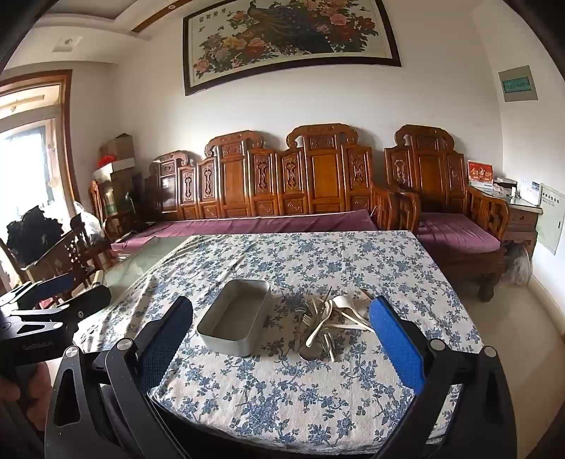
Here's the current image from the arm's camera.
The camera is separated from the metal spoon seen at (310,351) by 39.1 cm.
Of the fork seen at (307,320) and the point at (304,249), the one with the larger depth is the point at (304,249).
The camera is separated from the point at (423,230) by 99.4 cm.
